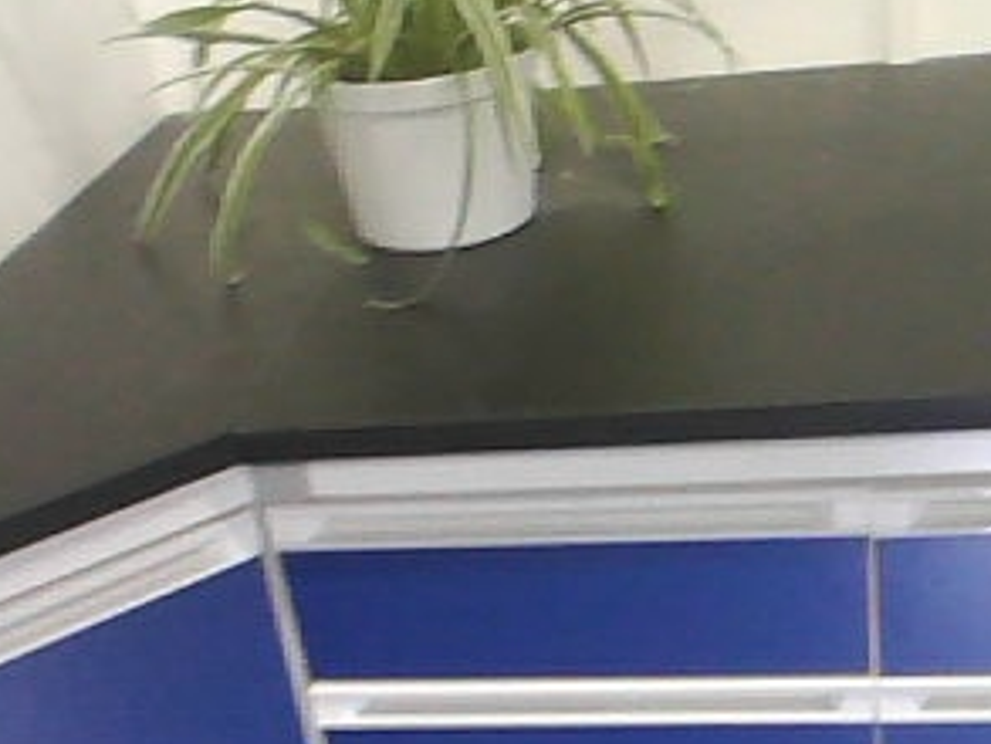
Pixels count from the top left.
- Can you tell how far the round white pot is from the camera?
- 46.5 inches.
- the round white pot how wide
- 5.7 inches.
